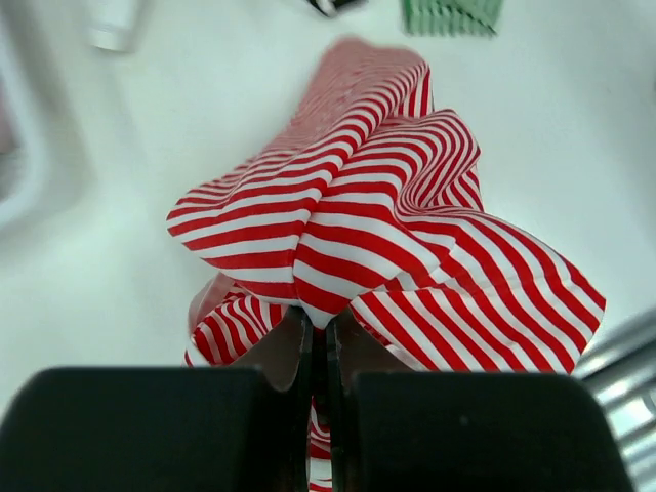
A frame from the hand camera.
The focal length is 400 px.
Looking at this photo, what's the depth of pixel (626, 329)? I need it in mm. It's about 341 mm away.
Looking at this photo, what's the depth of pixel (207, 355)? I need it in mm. It's about 142 mm away.
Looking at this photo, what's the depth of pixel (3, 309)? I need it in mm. It's about 340 mm away.
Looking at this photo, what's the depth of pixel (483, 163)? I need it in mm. It's about 354 mm away.
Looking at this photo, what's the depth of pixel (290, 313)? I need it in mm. It's about 116 mm away.
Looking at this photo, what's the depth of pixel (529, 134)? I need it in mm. It's about 357 mm away.
